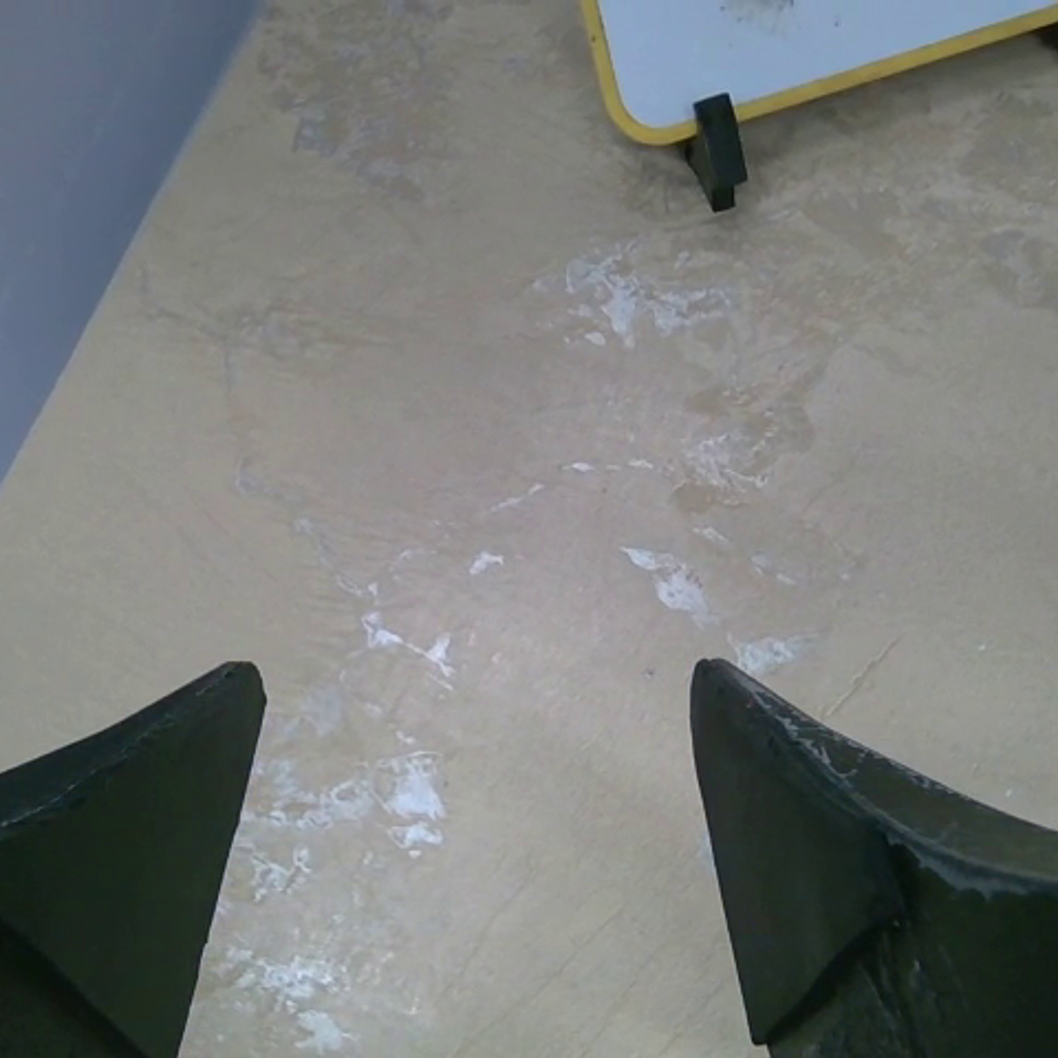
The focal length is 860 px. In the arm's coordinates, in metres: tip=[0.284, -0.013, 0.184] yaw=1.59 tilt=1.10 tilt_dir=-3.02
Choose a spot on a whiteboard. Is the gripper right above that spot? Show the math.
Whiteboard: pixel (840, 45)
Where the gripper would land: (583, 723)
Gap right in the picture ≈ 0.105 m
Gap up in the picture ≈ 0.236 m
Picture right, in the arm's axes = (cos(yaw), sin(yaw)) = (cos(1.59), sin(1.59)) = (-0.019, 1.000)
Picture up, in the arm's axes = (-sin(yaw), cos(yaw)) = (-1.000, -0.019)
Move = gap right × picture right + gap up × picture up = 0.105 × (-0.019, 1.000) + 0.236 × (-1.000, -0.019) = (-0.238, 0.101) m
Goal = tip + move = (0.284, -0.013) + (-0.238, 0.101) = (0.046, 0.088) m
Length of the move = √((-0.238)² + 0.101²) = 0.259 m
Lined up (within 0.02 m)? 0.259 ≥ 0.02, so no
